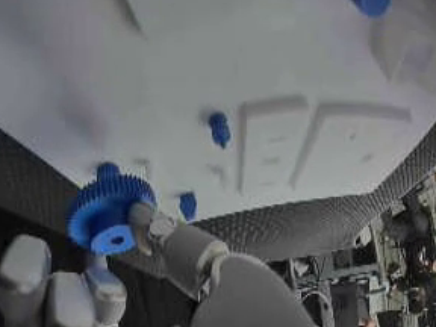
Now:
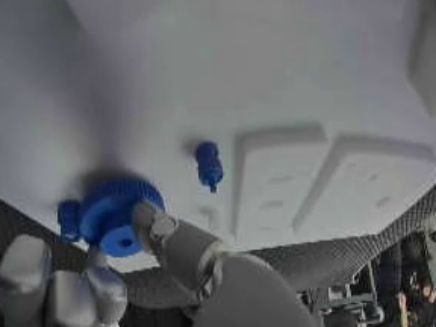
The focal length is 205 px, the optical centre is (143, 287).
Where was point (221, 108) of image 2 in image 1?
[228, 87]
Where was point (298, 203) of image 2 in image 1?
[294, 161]
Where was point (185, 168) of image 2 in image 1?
[200, 133]
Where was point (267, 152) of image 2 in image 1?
[263, 118]
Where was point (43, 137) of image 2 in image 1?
[91, 107]
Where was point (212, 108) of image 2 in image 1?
[221, 87]
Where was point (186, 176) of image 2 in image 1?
[201, 139]
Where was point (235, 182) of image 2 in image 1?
[240, 144]
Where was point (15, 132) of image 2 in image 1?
[69, 103]
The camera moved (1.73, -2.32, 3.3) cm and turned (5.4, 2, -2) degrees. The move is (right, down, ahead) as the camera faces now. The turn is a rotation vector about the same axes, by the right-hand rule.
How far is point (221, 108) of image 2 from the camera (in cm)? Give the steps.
In image 1: (228, 87)
Lens distortion: too large to triangulate
Estimated depth ≈ 7.8 cm
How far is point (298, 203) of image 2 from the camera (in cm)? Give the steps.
In image 1: (294, 161)
Lens distortion: too large to triangulate
Estimated depth ≈ 13.3 cm
